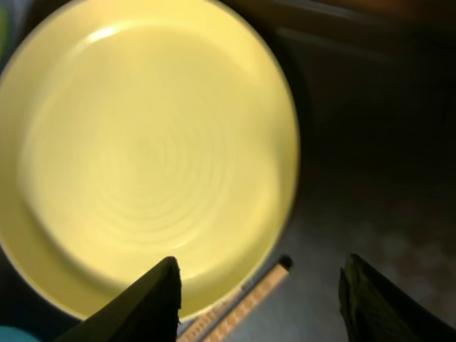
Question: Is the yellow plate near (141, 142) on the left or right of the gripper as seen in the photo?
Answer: left

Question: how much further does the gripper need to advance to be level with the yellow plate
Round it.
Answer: 10 cm more.

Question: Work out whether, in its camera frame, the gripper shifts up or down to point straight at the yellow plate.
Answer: Up.

